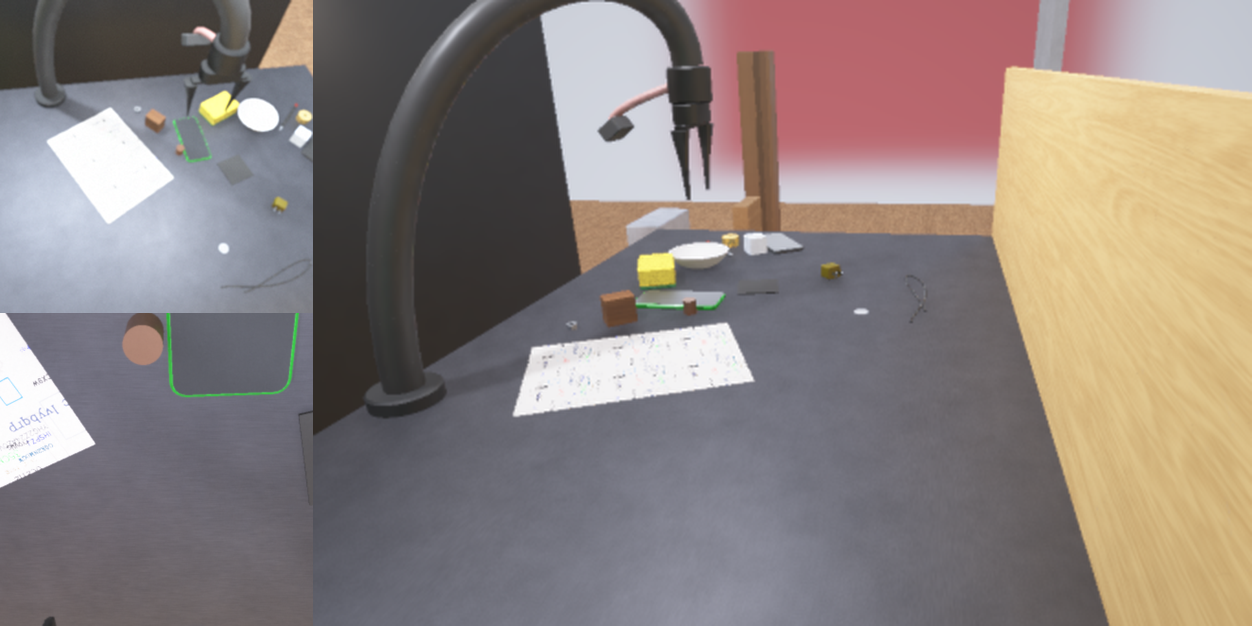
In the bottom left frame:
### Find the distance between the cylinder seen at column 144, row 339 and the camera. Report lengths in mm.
269 mm

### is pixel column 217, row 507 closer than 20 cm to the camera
no

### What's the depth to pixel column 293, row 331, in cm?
28.0 cm

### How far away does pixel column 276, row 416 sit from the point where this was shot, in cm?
31.9 cm

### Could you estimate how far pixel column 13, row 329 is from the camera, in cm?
29.4 cm

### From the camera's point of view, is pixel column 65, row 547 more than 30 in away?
no

